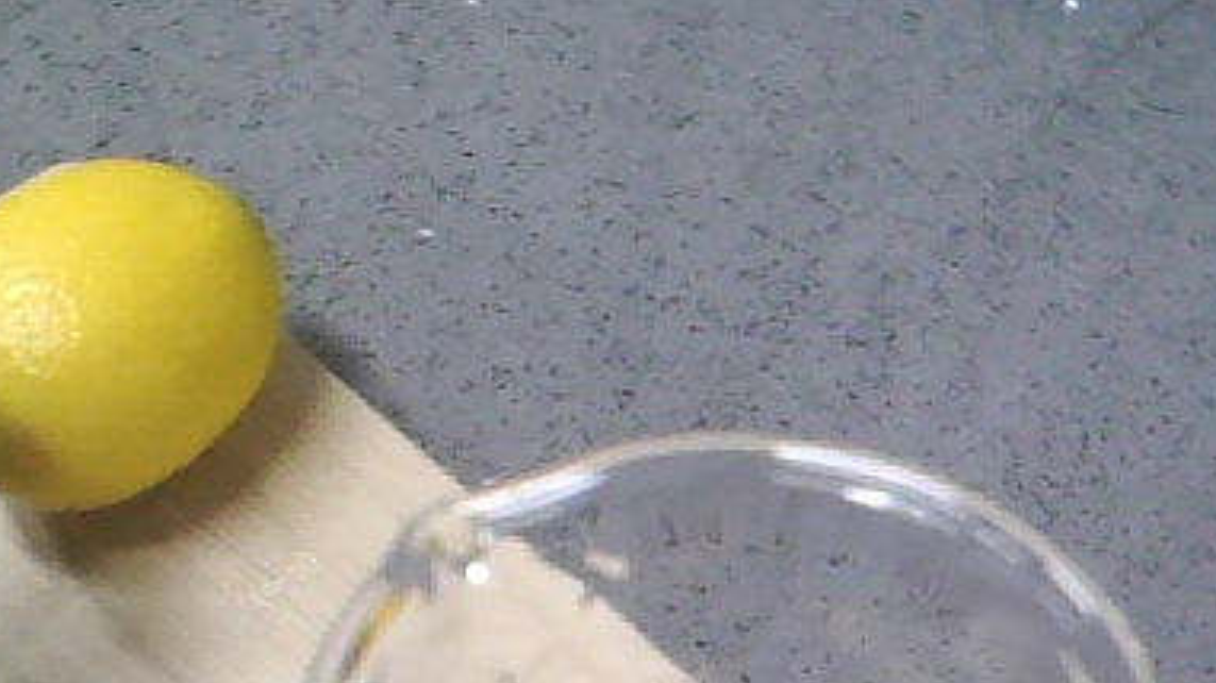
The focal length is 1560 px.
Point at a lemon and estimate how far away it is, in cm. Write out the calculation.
Position in the image: (103, 301)
Edge pixels: (95, 161), (95, 505)
Size in the image = 505 - 161 = 344 px
True size ≈ 7.1 cm
Depth = focal length * true size / size in the image = 1560 * 7.1 / 344 = 32.2 cm
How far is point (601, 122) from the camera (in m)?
0.456
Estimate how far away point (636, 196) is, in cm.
44.3
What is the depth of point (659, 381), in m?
0.409
